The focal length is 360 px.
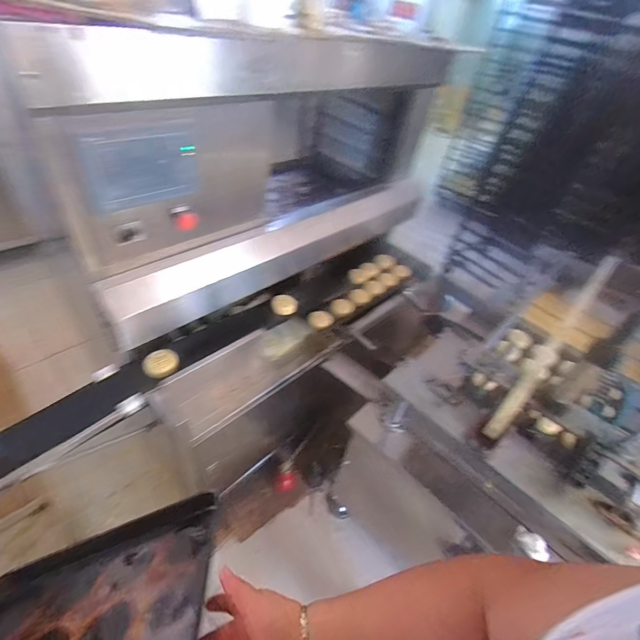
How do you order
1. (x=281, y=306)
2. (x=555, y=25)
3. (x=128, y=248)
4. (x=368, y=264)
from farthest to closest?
(x=555, y=25), (x=368, y=264), (x=281, y=306), (x=128, y=248)

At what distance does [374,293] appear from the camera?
1403mm

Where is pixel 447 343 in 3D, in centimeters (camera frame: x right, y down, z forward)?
(50.6, 9.2, 141.1)

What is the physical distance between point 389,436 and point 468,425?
0.25m

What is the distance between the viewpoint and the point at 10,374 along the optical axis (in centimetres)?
158.4

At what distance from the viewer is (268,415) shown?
1.37m

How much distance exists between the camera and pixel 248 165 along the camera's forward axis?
92.5 cm

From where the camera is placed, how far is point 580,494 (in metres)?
0.65

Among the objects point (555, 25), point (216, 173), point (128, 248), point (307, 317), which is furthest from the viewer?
point (555, 25)

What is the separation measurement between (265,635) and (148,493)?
101.6cm

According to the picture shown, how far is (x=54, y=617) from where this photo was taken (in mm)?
512

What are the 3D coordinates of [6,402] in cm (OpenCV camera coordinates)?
(-132.7, 34.7, 150.5)

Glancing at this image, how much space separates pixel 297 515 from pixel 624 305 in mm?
1456

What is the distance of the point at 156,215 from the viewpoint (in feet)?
2.65

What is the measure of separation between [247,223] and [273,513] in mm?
1069

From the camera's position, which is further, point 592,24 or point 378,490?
point 592,24

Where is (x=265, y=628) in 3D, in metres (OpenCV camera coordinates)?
(-0.059, 0.338, 0.389)

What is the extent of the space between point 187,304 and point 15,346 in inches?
37.63

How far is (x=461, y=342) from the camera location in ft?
4.35

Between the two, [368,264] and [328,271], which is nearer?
[328,271]

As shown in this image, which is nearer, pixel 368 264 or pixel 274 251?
pixel 274 251

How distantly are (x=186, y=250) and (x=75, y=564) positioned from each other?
67.0cm

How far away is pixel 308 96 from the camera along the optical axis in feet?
4.81
